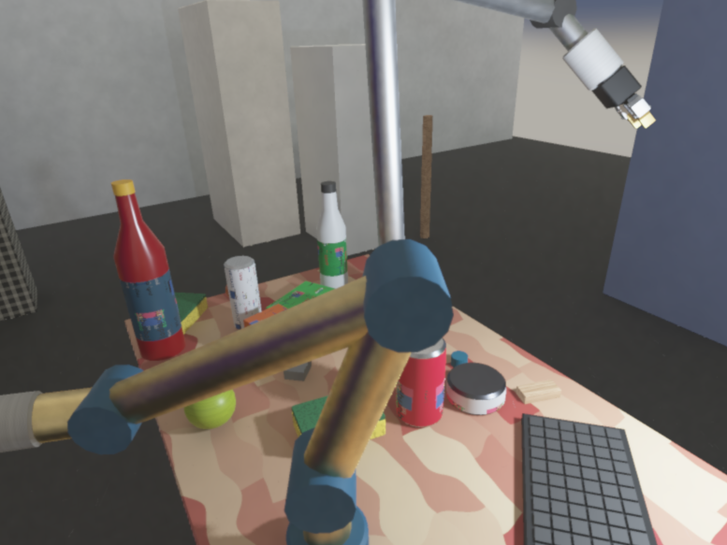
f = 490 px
distance from camera to the can seen at (x=242, y=289): 866 mm
measured depth of the surface at (x=291, y=302): 958 mm
measured depth of the surface at (x=329, y=100): 2435 mm
farther from viewpoint the surface at (x=696, y=2) vs the bottle seen at (x=331, y=240): The surface at (x=696, y=2)
the block seen at (x=538, y=392) distance from lens: 708 mm
the surface at (x=241, y=276) camera distance: 855 mm
distance from camera to the surface at (x=625, y=497): 539 mm
